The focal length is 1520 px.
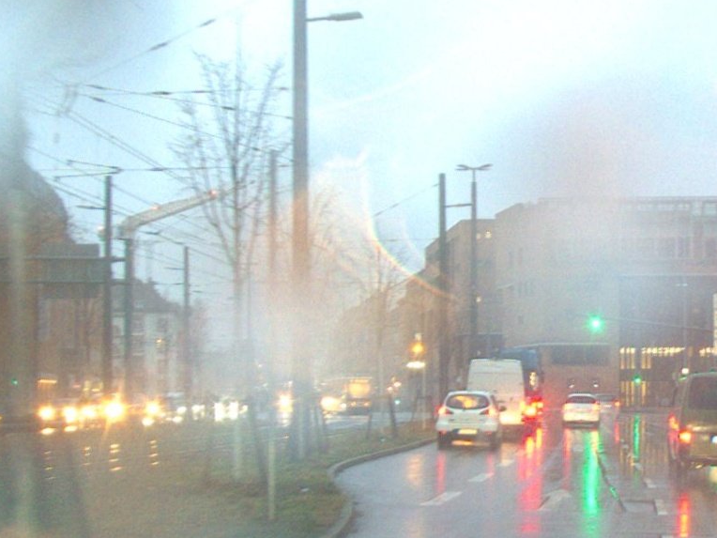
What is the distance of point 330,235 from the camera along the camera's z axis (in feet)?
111

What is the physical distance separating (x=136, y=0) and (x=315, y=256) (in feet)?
73.9

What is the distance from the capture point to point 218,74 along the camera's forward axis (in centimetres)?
2169

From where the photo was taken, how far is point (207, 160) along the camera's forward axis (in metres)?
21.7

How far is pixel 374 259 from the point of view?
148 feet

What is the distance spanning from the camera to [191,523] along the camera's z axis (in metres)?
16.2

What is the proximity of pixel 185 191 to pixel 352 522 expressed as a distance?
23.6 ft

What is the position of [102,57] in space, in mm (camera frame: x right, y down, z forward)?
(-1823, -1436, 11339)

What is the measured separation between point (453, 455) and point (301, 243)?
12624 millimetres

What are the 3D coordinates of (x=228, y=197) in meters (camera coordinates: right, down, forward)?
(-1.79, -0.94, 21.55)

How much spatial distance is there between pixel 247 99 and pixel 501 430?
21744mm

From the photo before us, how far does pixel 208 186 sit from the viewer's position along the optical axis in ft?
70.5

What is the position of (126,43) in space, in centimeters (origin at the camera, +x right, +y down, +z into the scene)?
(-166, -155, 1139)

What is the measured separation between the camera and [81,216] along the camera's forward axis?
34.9 ft

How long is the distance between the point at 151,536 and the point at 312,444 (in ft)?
50.4

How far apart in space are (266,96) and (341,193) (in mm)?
11803

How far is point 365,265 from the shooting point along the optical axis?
4439 centimetres

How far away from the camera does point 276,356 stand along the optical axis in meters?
15.6
